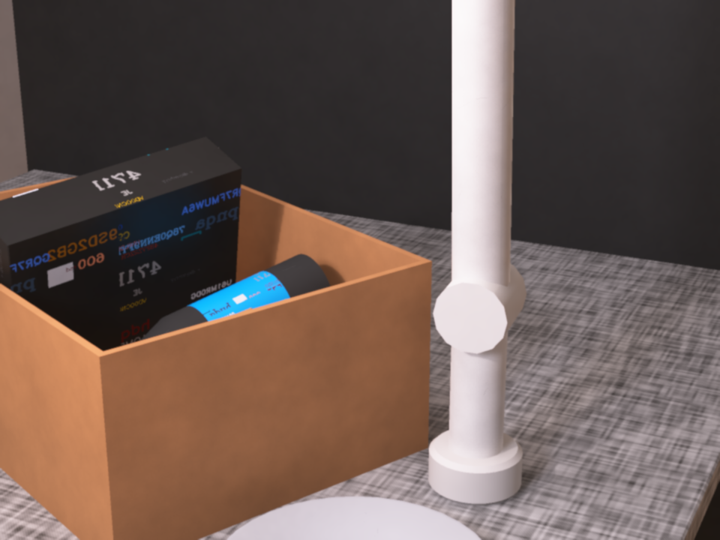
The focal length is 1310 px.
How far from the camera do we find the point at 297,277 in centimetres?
110.3

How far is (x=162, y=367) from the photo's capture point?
91.7cm

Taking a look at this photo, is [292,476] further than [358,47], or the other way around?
[358,47]

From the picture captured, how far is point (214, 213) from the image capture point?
111.9 centimetres

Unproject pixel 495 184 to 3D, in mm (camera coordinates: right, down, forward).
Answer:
(99, -62, 950)

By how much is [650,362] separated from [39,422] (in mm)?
602

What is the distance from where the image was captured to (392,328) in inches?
41.33

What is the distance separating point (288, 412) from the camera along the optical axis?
1.00m

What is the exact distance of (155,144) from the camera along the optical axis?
5.945 ft

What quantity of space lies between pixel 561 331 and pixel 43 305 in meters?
0.55

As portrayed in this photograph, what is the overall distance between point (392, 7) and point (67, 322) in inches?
27.11

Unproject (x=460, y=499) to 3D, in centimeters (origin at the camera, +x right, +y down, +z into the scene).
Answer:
(7.9, 18.0, 102.4)

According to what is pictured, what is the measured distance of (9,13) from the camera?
11.680 feet

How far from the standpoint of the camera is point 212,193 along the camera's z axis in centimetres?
110.5

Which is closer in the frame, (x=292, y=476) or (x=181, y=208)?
(x=292, y=476)

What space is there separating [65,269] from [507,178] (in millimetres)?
362

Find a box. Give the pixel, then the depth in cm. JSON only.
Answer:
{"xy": [125, 241], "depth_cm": 107.2}

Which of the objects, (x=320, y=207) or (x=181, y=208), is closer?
(x=181, y=208)
